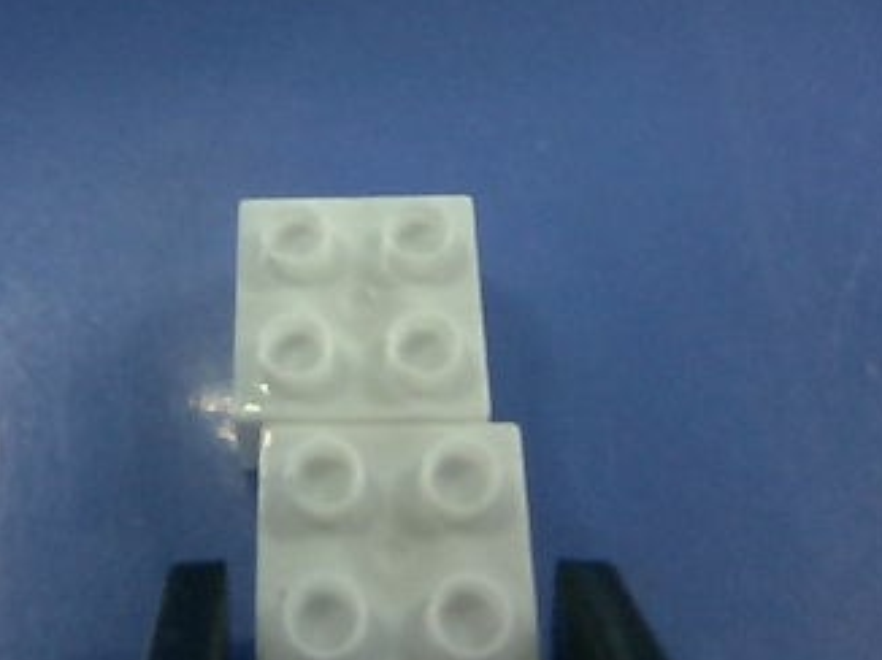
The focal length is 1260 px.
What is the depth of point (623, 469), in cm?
17.2
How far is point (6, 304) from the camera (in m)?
0.188
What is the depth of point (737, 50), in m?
0.208
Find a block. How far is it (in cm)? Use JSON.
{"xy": [396, 609], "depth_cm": 14.3}
